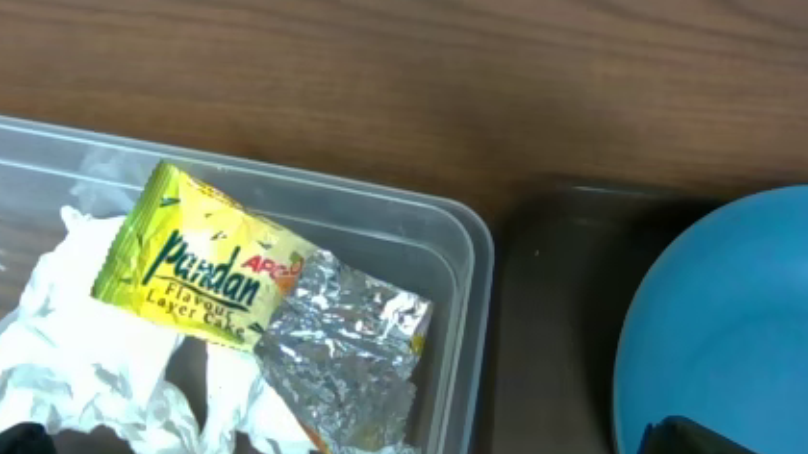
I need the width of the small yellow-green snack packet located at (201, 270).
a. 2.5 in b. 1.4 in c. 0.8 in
a.

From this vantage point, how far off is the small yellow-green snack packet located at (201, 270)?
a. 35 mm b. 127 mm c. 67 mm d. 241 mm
d.

